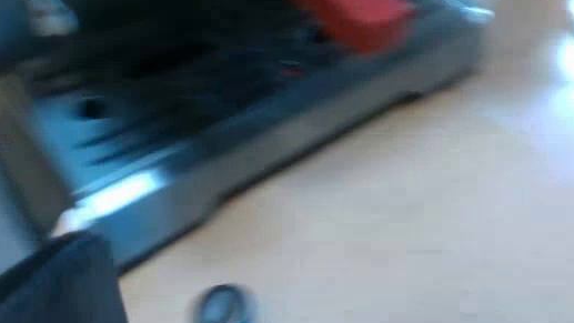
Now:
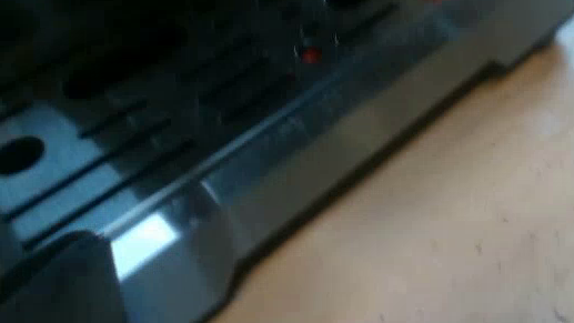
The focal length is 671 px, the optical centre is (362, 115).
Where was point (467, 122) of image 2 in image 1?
[387, 129]
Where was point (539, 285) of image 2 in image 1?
[413, 235]
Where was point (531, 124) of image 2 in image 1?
[429, 136]
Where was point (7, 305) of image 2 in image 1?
on the gripper
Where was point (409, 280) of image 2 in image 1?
[331, 222]
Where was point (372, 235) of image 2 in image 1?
[312, 192]
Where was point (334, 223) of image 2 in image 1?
[288, 181]
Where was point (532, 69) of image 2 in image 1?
[438, 99]
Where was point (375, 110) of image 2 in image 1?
[326, 110]
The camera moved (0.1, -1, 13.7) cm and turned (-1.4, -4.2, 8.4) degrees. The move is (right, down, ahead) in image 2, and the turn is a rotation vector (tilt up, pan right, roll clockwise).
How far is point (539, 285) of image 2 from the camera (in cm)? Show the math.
In image 1: (413, 235)
Lens distortion: small
Without the rotation = (413, 235) rotated by (1.4, 4.2, -8.4) degrees = (478, 207)
Parallax in y = 207 - 285 = -78 px
Pixels from centre = 207 - 115 = 92 px
Depth = (focal length * move down - pixels from centre * move ahead) / parallax = (671 * (-1) - 92 * 13.7) / (-78) = (-671 - 1260.4) / (-78) = -1931.4 / (-78) = 24.8 cm
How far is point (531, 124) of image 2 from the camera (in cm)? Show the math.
In image 1: (429, 136)
Lens distortion: small
Without the rotation = (429, 136) rotated by (1.4, 4.2, -8.4) degrees = (480, 106)
Parallax in x = 480 - 531 = -51 px
Pixels from centre = 480 - 362 = 118 px
Depth = (focal length * move right - pixels from centre * move ahead) / parallax = (671 * 0.1 - 118 * 13.7) / (-51) = (67.1 - 1616.6) / (-51) = -1549.5 / (-51) = 30.4 cm
